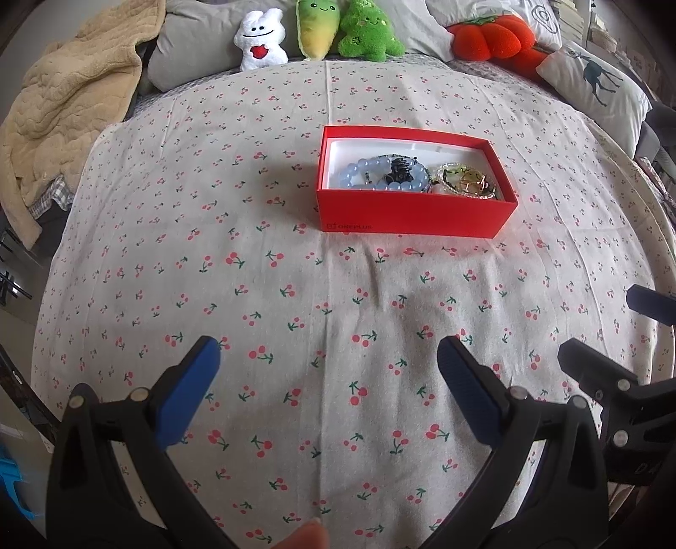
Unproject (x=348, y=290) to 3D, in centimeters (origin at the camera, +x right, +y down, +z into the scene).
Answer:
(1.7, 1.9, 20.6)

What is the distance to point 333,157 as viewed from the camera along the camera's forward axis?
0.236 metres

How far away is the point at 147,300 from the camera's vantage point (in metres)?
0.208

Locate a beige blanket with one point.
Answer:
(68, 105)

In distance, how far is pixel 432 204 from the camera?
195 mm

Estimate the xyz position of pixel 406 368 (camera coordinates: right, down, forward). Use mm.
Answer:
(58, 74, 171)

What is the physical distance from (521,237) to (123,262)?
1.468ft

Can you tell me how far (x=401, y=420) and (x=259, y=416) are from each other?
0.322 ft

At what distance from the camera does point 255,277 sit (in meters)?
0.213

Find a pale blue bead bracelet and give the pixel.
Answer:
[372,173]

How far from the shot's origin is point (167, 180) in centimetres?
30.4

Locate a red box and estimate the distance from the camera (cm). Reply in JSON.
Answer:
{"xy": [414, 213], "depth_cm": 20.7}

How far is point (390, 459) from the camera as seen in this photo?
0.438ft

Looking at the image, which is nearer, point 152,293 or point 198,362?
point 198,362

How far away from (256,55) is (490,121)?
507 millimetres

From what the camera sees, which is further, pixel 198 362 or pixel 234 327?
pixel 234 327

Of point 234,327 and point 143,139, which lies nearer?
point 234,327

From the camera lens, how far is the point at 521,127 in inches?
12.42

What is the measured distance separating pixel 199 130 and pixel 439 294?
41.5 cm

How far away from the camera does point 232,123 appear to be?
344mm
